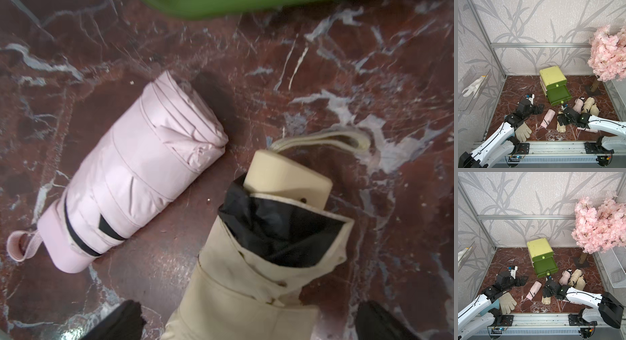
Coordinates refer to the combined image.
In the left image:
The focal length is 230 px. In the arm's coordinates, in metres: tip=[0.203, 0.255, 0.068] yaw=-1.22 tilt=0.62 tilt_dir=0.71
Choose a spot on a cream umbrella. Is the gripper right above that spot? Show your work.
Cream umbrella: at (258, 257)
Going straight down, the gripper lands at: (257, 296)
Gap right in the picture: about 0.003 m
Gap up in the picture: about 0.019 m
Picture right, in the arm's axes = (cos(yaw), sin(yaw)) = (cos(-1.22), sin(-1.22)) = (0.344, -0.939)
Picture up, in the arm's axes = (-sin(yaw), cos(yaw)) = (0.939, 0.344)
Move = gap right * picture right + gap up * picture up = 0.003 * (0.344, -0.939) + 0.019 * (0.939, 0.344) = (0.019, 0.004) m
Goal = tip + move = (0.203, 0.255) + (0.019, 0.004) = (0.222, 0.259) m
Length of the move = sqrt(0.019^2 + 0.004^2) = 0.019 m
Lined up (within 0.02 m)? 0.019 < 0.02, so yes
